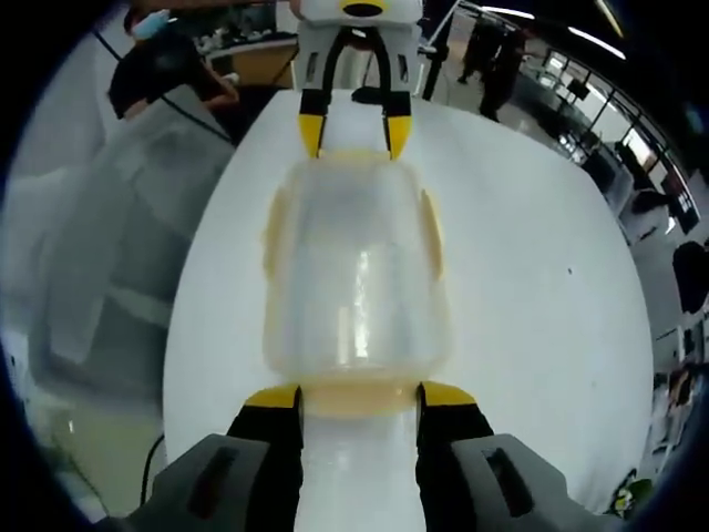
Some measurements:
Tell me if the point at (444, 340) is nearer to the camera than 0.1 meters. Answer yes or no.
no
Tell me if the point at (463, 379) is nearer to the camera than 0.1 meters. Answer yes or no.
no
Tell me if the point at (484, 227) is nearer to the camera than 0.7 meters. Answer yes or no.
yes
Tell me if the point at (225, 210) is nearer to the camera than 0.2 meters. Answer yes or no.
no
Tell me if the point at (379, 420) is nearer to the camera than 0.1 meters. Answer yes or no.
no
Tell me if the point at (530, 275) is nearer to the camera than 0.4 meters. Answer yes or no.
yes
